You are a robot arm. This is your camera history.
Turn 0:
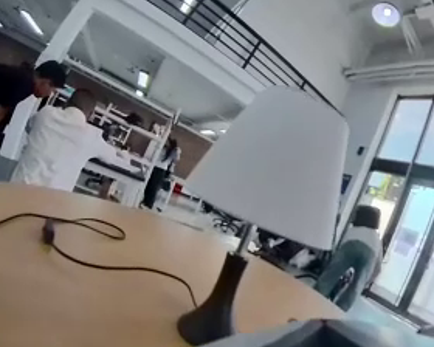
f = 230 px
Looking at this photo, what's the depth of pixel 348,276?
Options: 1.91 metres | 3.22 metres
1.91 metres
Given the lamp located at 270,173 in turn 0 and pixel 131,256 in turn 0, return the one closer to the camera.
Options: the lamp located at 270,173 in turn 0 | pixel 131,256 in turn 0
the lamp located at 270,173 in turn 0
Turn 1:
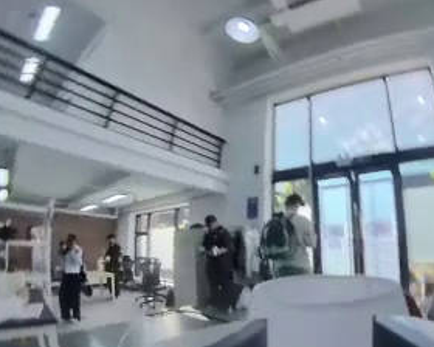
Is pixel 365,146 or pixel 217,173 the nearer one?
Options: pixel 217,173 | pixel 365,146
pixel 365,146
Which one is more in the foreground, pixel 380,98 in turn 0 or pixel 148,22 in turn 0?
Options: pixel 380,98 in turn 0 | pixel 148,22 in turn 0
pixel 148,22 in turn 0
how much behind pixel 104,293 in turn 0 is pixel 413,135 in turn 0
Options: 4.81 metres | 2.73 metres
2.73 metres
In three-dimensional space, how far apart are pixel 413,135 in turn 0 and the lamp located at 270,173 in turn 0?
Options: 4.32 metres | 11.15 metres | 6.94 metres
4.32 metres
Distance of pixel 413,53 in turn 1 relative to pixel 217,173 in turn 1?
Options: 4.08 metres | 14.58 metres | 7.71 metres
4.08 metres
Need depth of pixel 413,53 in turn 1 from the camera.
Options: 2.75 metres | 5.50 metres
2.75 metres
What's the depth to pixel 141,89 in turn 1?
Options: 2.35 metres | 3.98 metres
3.98 metres
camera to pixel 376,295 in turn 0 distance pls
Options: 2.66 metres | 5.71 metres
2.66 metres
